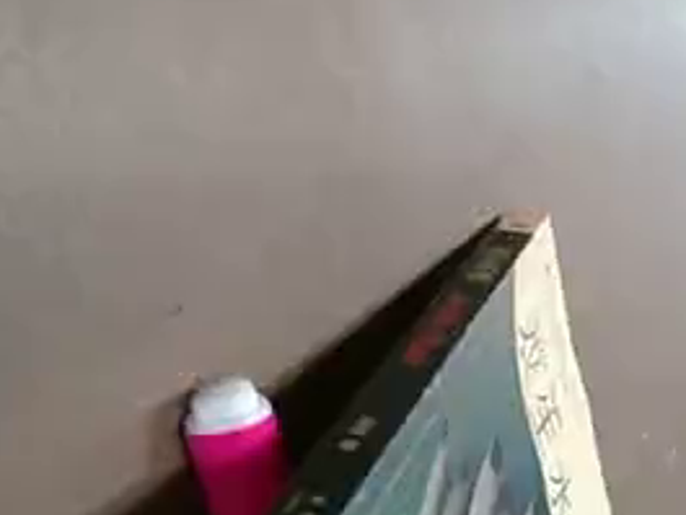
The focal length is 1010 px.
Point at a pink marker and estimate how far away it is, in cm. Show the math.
Location: (231, 433)
Edges: (198, 474), (279, 448)
Size in the image = sqrt((279 - 198)^2 + (474 - 448)^2) = 85 px
Real size ≈ 1.5 cm
Distance = focal length * real size / size in the image = 1010 * 1.5 / 85 = 17.8 cm
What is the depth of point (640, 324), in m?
0.418
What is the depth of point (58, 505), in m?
0.155
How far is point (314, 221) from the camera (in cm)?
21.7
